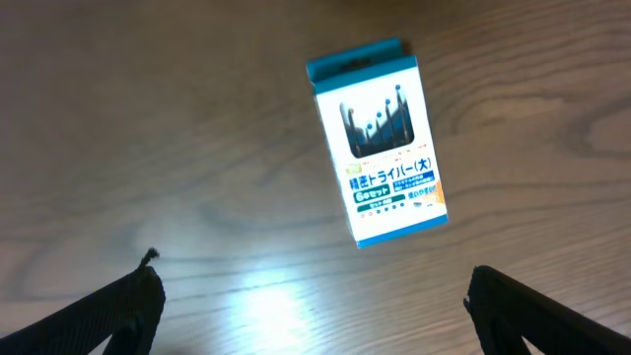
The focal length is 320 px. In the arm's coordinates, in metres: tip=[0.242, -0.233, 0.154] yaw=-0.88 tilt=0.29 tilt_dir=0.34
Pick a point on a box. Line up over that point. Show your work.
Box: at (365, 78)
Going straight down, the gripper lands at: (292, 186)
Offset right in the image ≈ 0.051 m
Offset up in the image ≈ 0.084 m
Image right, in the arm's axes = (cos(yaw), sin(yaw)) = (cos(-0.88), sin(-0.88)) = (0.637, -0.771)
Image up, in the arm's axes = (-sin(yaw), cos(yaw)) = (0.771, 0.637)
Move = offset right × image right + offset up × image up = 0.051 × (0.637, -0.771) + 0.084 × (0.771, 0.637) = (0.097, 0.014) m
Goal = tip + move = (0.242, -0.233) + (0.097, 0.014) = (0.339, -0.219) m
Distance to move = √(0.097² + 0.014²) = 0.098 m
Lined up to begin with (within 0.02 m)? 0.098 ≥ 0.02, so no
